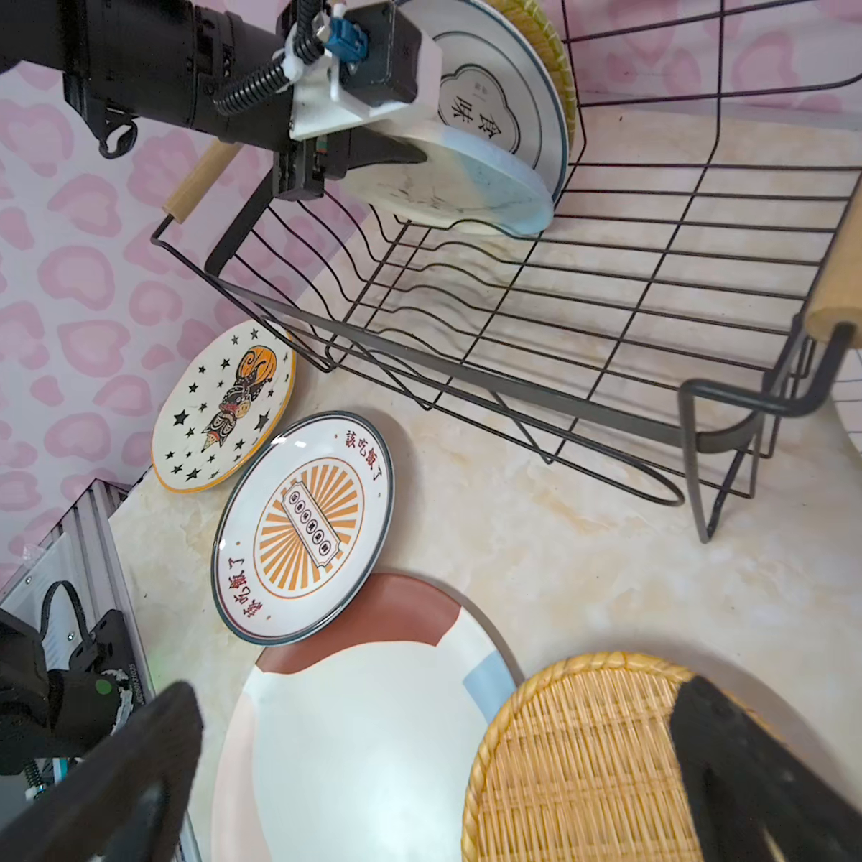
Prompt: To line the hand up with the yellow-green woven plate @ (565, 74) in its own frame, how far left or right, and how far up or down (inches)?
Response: 4.2 in right; 6.0 in up

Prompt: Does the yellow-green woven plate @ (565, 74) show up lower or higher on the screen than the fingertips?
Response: higher

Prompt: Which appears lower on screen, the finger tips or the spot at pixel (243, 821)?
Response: the spot at pixel (243, 821)

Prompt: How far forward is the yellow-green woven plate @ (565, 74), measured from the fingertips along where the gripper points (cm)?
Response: approximately 38.4 cm

